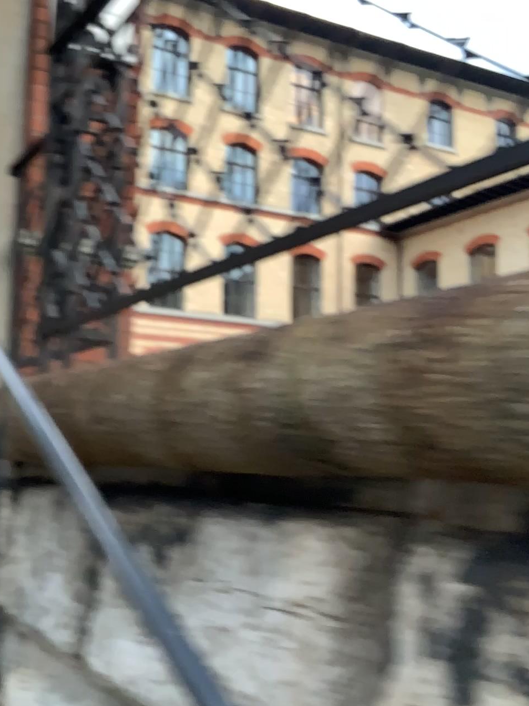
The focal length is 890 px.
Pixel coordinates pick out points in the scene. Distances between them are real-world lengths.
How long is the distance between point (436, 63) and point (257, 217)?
0.43 metres

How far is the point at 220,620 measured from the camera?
1249 mm

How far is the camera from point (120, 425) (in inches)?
54.2

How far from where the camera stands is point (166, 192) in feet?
5.75

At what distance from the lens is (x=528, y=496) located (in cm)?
88

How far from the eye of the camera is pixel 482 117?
104cm

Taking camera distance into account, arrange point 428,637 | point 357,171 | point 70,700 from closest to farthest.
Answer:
point 428,637
point 357,171
point 70,700

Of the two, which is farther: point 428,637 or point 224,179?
point 224,179

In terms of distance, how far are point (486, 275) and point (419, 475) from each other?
21 centimetres

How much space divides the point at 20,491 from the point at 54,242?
2.27ft

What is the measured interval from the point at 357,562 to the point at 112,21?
1575 mm

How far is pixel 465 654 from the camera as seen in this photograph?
88cm

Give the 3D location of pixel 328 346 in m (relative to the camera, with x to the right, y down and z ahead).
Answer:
(0.07, -0.01, 0.94)

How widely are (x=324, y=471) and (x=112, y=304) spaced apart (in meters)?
1.05

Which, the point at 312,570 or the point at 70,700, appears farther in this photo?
the point at 70,700

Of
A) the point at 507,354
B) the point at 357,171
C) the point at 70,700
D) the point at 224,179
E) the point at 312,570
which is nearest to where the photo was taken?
the point at 507,354

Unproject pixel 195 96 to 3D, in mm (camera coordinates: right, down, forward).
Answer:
(-130, -484, 1674)

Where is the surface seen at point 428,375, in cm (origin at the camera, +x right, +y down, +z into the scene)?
(14, 2, 80)

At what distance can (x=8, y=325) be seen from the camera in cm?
358

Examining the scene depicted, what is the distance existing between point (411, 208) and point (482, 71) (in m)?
0.18

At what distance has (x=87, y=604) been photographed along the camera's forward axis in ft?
5.63

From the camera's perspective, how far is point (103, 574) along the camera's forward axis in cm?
163
